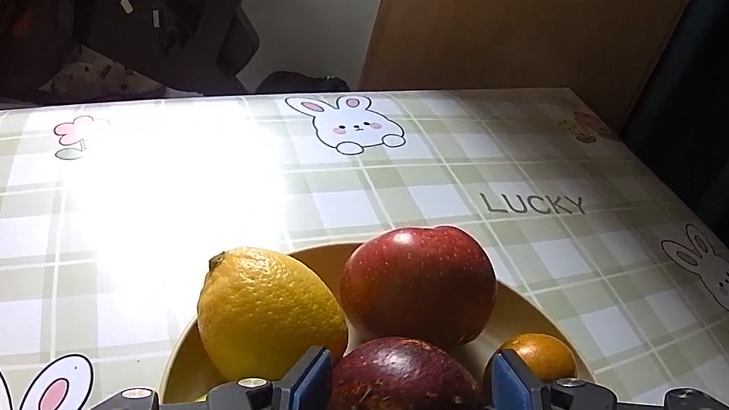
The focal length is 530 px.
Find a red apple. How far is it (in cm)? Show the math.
Pixel: (414, 282)
Opposite edges: (342, 272), (496, 294)
Size in the image = sqrt((496 - 342)^2 + (294 - 272)^2) = 156 px
Physical size: about 6.8 cm
Depth = focal length * physical size / size in the image = 530 * 6.8 / 156 = 23.1 cm
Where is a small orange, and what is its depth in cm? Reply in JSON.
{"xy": [547, 355], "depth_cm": 21.6}
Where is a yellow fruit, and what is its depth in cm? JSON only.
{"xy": [265, 307], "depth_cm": 18.2}
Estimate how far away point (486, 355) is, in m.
0.254
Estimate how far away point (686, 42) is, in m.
0.493
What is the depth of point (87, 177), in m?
0.275
